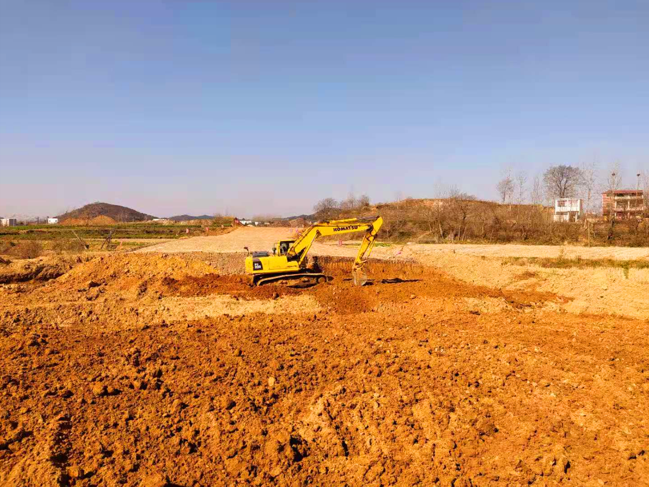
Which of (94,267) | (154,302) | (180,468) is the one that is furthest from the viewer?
(94,267)

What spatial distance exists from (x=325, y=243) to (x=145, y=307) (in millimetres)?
22030

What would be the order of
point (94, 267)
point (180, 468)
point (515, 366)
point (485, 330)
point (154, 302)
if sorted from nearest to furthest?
point (180, 468), point (515, 366), point (485, 330), point (154, 302), point (94, 267)

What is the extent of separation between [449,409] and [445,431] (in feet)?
1.71

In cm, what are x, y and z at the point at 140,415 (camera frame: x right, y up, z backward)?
(-251, -235, -572)

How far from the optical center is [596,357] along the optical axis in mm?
7781

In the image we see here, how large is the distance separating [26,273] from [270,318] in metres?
12.0

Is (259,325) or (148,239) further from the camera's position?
(148,239)

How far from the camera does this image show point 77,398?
6124 mm

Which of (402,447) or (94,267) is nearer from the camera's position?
(402,447)

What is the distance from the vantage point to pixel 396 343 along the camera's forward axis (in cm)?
870

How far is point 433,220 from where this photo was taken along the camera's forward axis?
38.8m

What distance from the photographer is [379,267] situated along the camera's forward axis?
1969cm

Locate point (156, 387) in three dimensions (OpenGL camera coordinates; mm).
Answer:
(-2668, -2281, -6644)

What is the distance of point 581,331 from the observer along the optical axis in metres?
9.63

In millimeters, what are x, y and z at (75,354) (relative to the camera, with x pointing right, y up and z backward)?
(-4812, -2139, -8101)

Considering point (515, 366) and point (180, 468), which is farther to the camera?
point (515, 366)

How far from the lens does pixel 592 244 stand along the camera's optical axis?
91.3ft

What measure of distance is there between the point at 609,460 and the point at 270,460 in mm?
3904

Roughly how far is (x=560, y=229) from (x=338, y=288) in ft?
79.6

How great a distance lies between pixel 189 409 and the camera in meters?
5.96

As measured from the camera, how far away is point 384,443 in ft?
17.4

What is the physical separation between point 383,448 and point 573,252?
21.4 meters
